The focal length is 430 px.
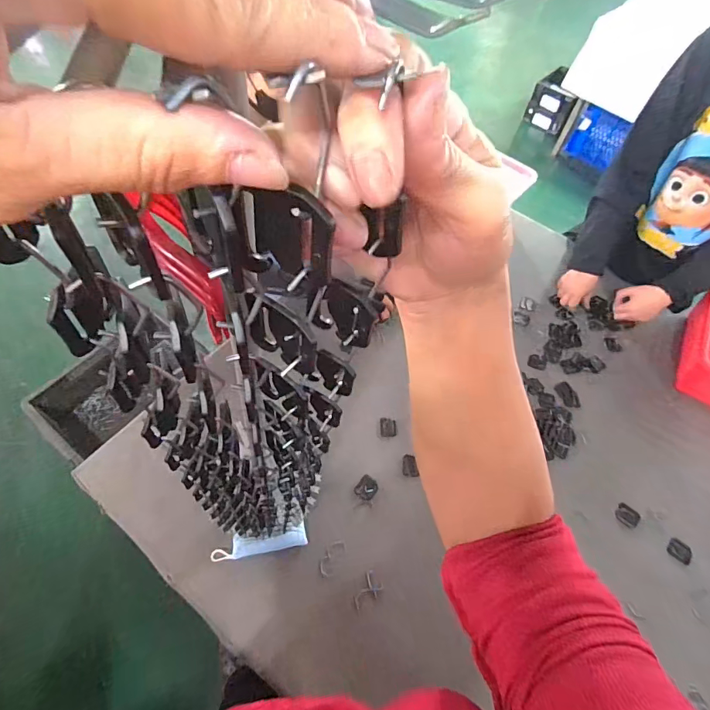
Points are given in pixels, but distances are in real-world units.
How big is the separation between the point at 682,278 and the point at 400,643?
3.207 feet

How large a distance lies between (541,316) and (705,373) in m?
0.358

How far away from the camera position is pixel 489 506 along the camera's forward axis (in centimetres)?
27.4

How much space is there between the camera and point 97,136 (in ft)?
0.242

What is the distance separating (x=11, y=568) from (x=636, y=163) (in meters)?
1.988

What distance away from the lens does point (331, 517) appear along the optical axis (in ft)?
2.554

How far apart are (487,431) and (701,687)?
2.771 feet

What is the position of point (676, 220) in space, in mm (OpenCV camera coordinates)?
(711, -299, 956)

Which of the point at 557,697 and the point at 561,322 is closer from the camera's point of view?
the point at 557,697

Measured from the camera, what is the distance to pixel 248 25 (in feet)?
0.240

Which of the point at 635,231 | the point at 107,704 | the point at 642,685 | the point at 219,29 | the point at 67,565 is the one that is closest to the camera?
the point at 219,29

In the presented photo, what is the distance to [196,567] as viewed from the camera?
70.6cm

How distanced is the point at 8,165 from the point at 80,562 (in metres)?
1.654

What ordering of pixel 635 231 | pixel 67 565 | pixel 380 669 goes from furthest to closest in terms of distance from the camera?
pixel 67 565, pixel 635 231, pixel 380 669

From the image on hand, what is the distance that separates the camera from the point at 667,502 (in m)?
0.857

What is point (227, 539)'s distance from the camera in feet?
2.374

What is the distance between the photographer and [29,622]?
1.237 m

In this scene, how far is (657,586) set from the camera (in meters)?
0.794

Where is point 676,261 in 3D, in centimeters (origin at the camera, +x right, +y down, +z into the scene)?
(73.9, -21.7, 99.5)

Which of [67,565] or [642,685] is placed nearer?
[642,685]

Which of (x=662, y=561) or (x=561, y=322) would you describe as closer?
(x=662, y=561)

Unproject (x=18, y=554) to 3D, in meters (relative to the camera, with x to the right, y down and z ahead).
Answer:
(-1.017, 0.603, 1.298)

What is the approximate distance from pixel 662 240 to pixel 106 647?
1.823m
